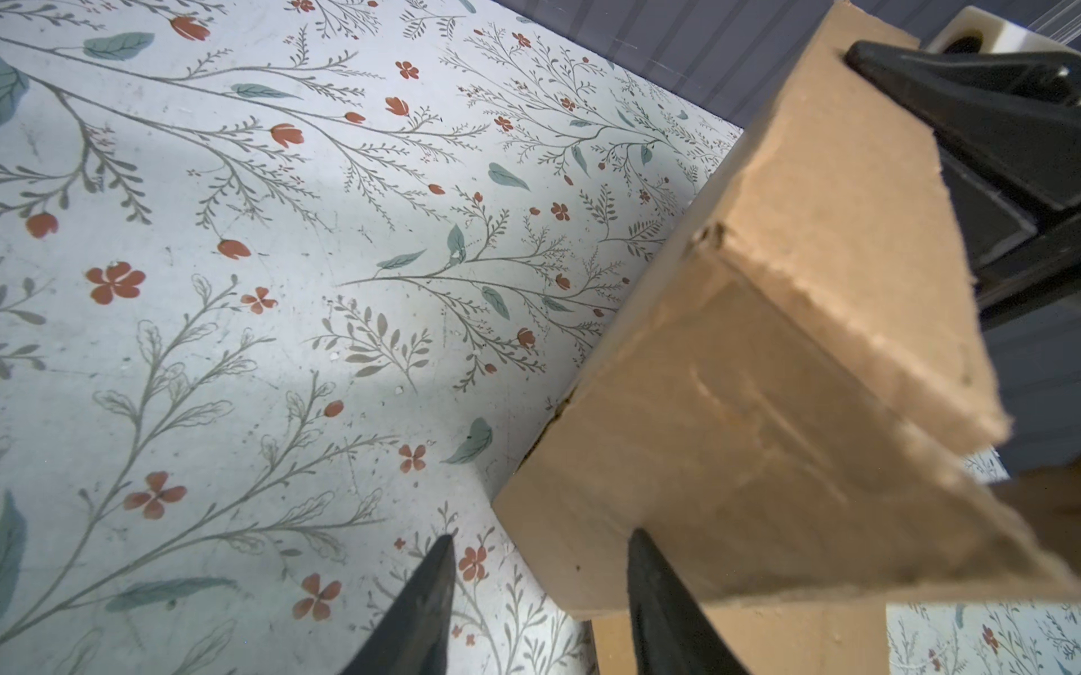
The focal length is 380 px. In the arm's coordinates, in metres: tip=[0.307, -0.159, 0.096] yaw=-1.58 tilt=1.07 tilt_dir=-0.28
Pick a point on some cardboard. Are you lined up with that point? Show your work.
Cardboard: at (782, 397)
Spot straight below the gripper: (450, 567)
Gap right in the picture ≈ 0.010 m
Gap up in the picture ≈ 0.017 m
Picture right, in the arm's axes = (cos(yaw), sin(yaw)) = (cos(-1.58), sin(-1.58)) = (-0.009, -1.000)
Picture up, in the arm's axes = (-sin(yaw), cos(yaw)) = (1.000, -0.009)
Move = gap right · picture right + gap up · picture up = 0.010 · (-0.009, -1.000) + 0.017 · (1.000, -0.009) = (0.017, -0.010) m
New position = tip + move = (0.307, -0.159) + (0.017, -0.010) = (0.324, -0.169) m
Length of the move = √(0.017² + (-0.010)²) = 0.01972 m
Lined up (within 0.02 m)? 0.01972 < 0.02, so yes
